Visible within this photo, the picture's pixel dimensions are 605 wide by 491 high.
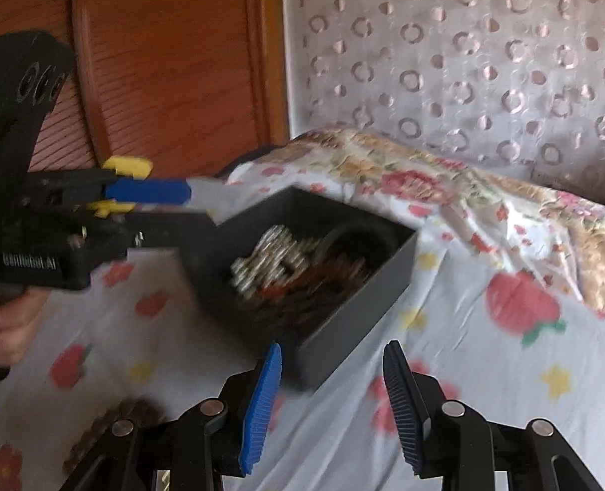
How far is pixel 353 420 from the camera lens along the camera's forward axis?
0.158 meters

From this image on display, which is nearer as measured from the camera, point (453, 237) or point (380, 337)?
point (380, 337)

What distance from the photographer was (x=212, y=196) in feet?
1.347

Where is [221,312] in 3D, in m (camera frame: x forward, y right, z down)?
(0.200, -0.055, 0.044)

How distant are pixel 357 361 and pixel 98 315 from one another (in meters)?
0.243

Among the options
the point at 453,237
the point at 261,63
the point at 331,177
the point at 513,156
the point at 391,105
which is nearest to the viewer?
the point at 453,237

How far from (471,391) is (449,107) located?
1.926 meters

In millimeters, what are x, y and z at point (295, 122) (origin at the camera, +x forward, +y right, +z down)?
(2293, -74, -968)

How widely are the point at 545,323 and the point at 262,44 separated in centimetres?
133.5

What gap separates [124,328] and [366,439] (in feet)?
0.703

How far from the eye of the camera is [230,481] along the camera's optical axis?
131 mm

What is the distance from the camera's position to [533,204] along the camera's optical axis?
34.18 inches

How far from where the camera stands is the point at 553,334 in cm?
18.1

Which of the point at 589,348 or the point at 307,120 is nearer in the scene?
the point at 589,348

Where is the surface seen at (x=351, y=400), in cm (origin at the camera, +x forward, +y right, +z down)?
(16.9, 2.9, 9.5)

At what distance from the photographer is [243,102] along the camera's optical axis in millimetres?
1153

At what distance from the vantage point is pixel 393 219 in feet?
0.737

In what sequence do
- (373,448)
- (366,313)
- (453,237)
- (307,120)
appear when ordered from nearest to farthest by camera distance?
(373,448) → (366,313) → (453,237) → (307,120)

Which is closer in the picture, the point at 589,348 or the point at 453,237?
the point at 589,348

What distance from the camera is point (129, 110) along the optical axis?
75.5 centimetres

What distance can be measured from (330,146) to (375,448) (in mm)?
1184

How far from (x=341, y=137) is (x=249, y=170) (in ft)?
1.491

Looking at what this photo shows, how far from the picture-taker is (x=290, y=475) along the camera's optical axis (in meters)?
0.134
